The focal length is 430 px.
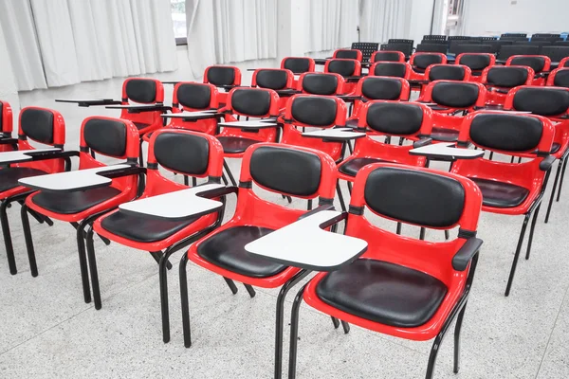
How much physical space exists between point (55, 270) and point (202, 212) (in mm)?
1408

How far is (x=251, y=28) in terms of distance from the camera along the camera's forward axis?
271 inches

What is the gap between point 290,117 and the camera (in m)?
3.18

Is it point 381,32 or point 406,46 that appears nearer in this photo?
point 406,46

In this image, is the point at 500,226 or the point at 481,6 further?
the point at 481,6

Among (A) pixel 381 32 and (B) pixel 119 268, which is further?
(A) pixel 381 32

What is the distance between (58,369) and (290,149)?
1.29 m

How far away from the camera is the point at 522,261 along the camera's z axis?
2.48 m

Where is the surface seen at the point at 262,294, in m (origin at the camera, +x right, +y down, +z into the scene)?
(-0.11, 0.54, 2.21)

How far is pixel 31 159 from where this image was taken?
7.54ft

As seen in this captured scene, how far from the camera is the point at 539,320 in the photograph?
1.97 m

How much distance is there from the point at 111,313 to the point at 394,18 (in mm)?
11563

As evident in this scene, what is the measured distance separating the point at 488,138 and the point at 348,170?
81 centimetres

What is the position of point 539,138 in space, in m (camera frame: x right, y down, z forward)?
(1.34, -0.27, 2.26)

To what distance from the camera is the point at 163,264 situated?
1.70 metres

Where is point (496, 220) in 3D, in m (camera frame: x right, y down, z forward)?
(1.51, 0.22, 3.04)

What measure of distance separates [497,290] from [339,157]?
123cm

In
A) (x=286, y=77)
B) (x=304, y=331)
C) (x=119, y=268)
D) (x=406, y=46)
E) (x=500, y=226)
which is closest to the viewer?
(x=304, y=331)

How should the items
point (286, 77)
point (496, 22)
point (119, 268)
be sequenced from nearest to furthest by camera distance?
point (119, 268), point (286, 77), point (496, 22)

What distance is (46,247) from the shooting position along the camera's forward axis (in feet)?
8.84

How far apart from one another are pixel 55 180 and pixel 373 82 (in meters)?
2.79

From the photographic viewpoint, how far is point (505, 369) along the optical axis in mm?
1688

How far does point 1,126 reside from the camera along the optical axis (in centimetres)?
307
